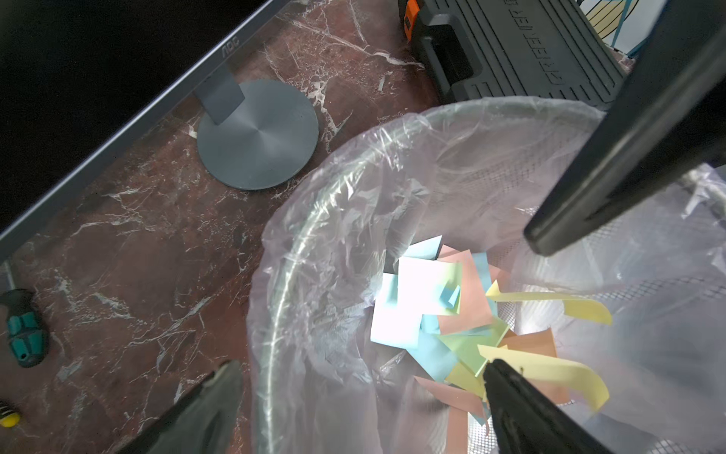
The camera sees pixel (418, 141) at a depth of 0.127 m.
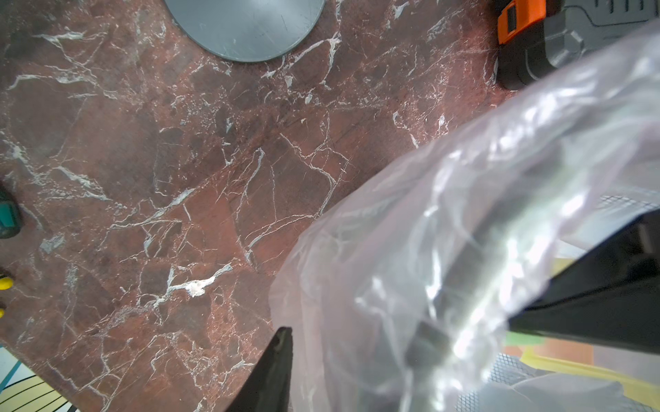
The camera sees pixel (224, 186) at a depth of 0.300 m.
